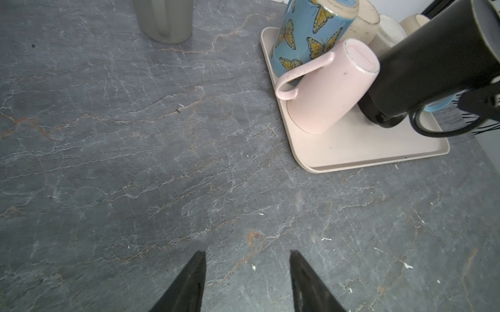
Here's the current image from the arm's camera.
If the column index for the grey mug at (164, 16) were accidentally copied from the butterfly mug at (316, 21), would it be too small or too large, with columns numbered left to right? too large
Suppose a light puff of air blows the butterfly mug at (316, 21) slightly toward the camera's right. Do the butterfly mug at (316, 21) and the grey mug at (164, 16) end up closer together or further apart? further apart
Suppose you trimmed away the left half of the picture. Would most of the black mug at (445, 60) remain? yes
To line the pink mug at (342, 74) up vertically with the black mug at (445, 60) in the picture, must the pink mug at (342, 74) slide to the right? yes
